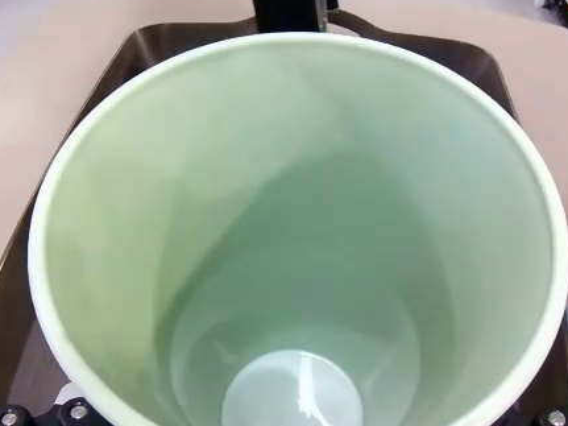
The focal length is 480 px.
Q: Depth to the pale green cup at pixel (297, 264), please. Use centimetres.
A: 15.5
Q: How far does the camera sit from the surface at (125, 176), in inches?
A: 4.2
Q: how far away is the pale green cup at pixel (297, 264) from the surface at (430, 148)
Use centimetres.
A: 6.2
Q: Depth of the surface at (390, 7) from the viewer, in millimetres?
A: 424
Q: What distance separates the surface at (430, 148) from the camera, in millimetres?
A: 113
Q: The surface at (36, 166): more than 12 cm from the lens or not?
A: Yes.
